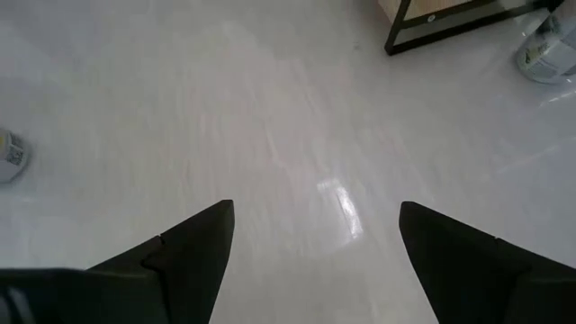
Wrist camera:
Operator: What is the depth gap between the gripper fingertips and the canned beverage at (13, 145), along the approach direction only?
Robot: 16.1 cm.
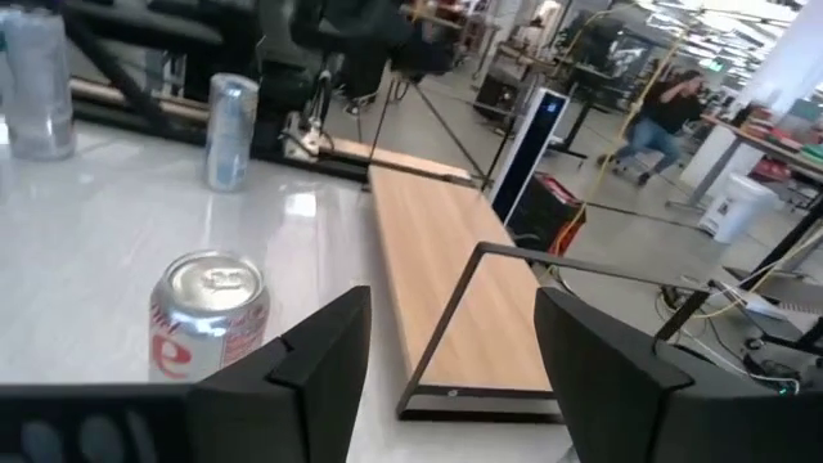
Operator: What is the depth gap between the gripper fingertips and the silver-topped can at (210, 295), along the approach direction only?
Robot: 11.0 cm.
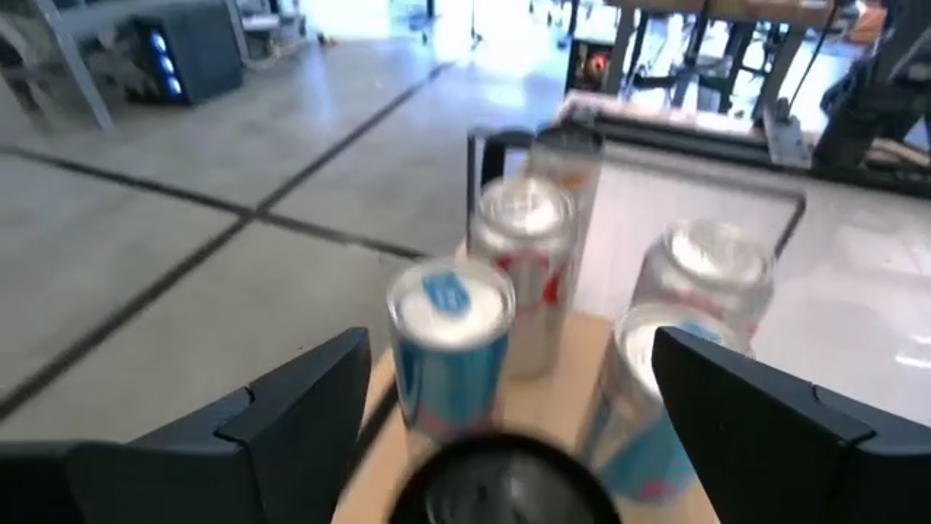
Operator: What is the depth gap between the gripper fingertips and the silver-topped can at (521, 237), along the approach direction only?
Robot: 14.4 cm.
